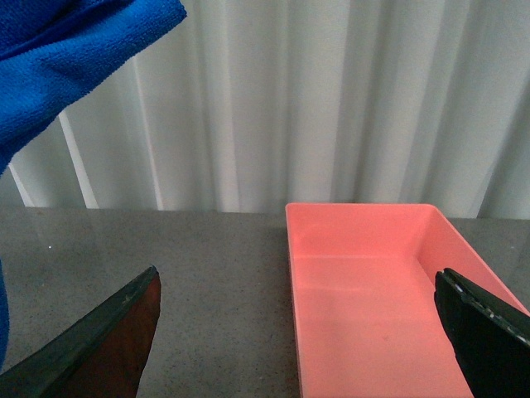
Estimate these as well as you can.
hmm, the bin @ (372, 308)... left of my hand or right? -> right
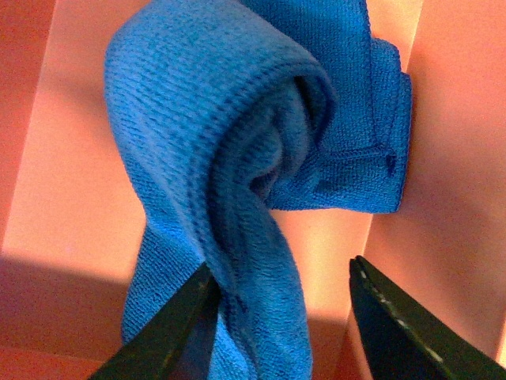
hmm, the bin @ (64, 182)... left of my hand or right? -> left
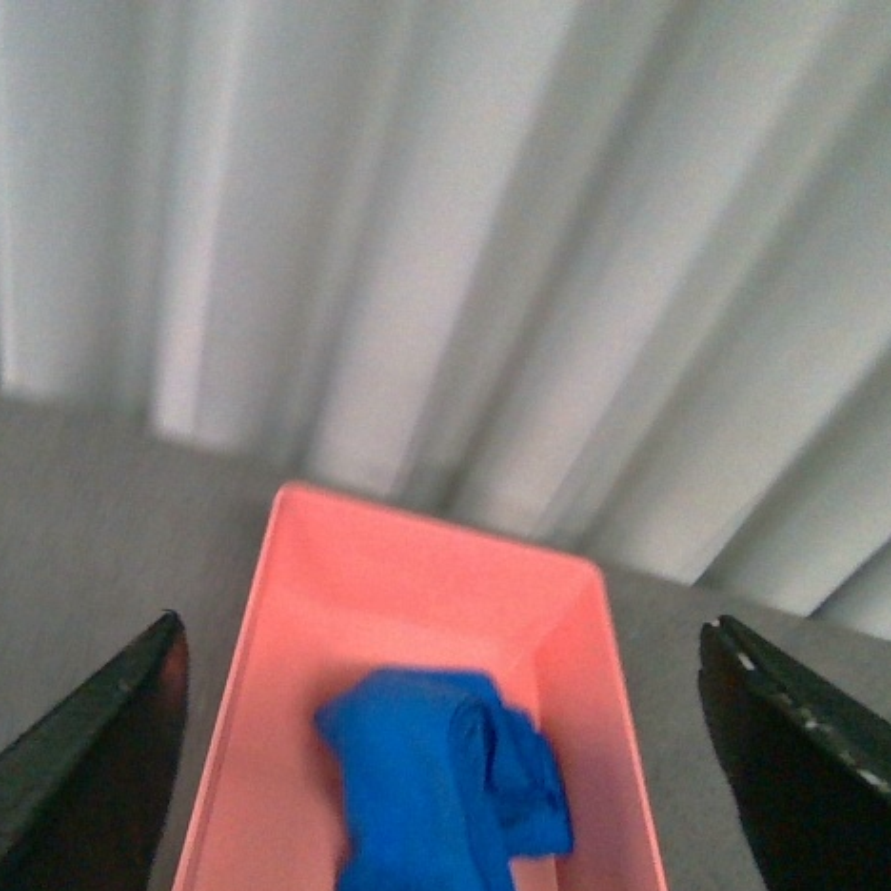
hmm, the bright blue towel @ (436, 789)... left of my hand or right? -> right
